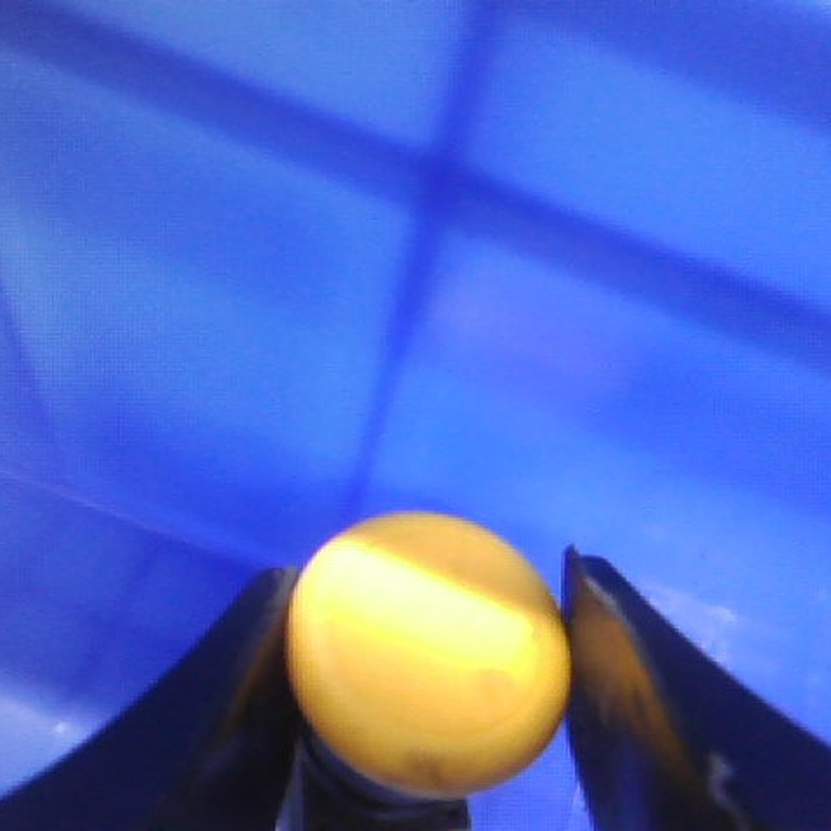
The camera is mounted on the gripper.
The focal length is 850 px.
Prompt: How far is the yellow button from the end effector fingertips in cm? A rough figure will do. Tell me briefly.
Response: Measured from the fingertips, the yellow button is 3 cm away.

